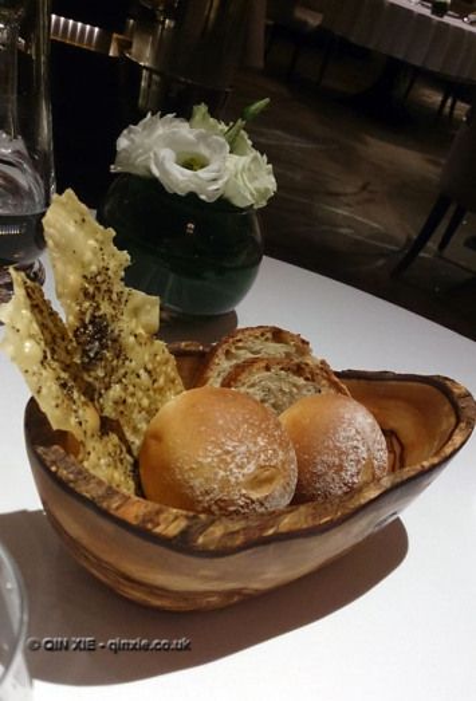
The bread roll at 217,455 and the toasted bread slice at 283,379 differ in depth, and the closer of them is the bread roll.
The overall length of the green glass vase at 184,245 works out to 0.102 m.
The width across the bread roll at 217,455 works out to 0.066 m.
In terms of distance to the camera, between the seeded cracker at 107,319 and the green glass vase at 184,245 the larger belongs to the green glass vase.
